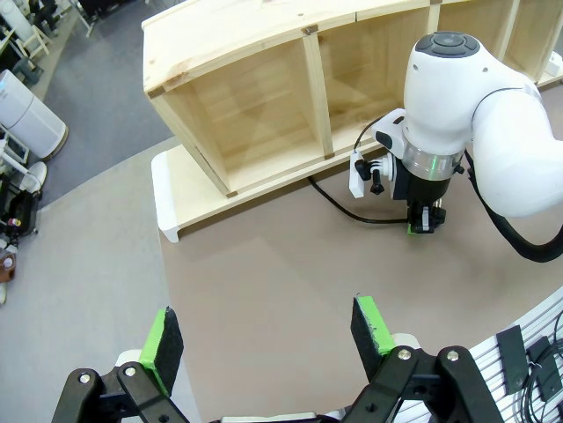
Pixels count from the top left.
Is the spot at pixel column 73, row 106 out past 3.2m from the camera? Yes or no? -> No
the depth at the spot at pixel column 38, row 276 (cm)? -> ~166.9cm
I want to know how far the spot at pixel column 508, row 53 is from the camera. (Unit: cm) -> ~57.9cm
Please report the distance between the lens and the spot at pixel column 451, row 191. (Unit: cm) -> ~55.7cm
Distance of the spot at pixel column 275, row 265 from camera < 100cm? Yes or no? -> Yes
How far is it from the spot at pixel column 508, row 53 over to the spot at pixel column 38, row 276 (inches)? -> ~101.6in
